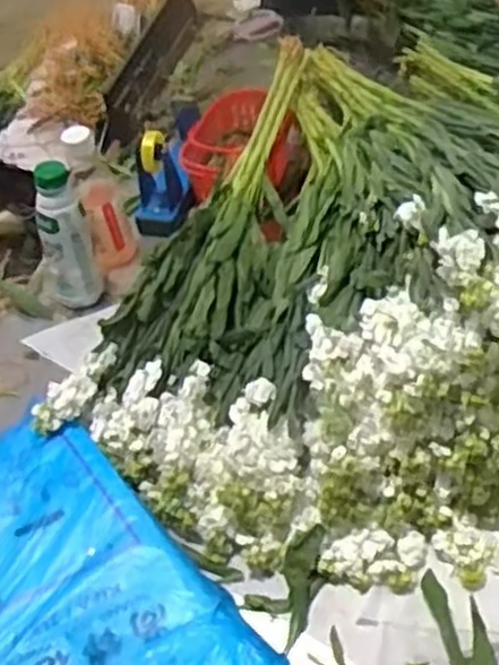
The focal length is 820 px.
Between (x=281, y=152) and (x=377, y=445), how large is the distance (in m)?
0.61

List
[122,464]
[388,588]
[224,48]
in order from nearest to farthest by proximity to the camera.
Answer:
[388,588]
[122,464]
[224,48]

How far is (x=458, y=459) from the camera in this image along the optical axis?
2.523ft

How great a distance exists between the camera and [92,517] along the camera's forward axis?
796mm

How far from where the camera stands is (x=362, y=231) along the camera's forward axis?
87.1cm

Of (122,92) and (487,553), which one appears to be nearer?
(487,553)

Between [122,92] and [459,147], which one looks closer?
[459,147]

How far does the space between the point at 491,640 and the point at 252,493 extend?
0.847 ft

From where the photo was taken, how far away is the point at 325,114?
114.8cm

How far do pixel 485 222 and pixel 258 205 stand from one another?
1.183 ft

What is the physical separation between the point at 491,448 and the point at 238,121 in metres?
0.76

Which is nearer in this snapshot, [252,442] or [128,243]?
[252,442]

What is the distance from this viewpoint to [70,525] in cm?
79.5

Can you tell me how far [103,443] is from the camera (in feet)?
2.86

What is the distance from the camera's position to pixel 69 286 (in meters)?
1.09

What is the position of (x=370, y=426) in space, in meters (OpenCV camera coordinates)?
(0.117, 0.091, 0.783)

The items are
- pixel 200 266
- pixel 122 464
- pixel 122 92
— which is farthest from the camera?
pixel 122 92

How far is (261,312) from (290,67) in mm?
414

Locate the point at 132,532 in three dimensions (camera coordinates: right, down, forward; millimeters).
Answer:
(-110, 190, 775)

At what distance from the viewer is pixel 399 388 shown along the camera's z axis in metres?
0.75

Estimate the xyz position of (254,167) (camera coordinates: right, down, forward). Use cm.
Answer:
(0.7, -21.9, 109.2)

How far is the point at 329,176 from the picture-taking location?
1002 mm

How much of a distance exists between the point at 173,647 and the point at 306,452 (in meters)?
0.22
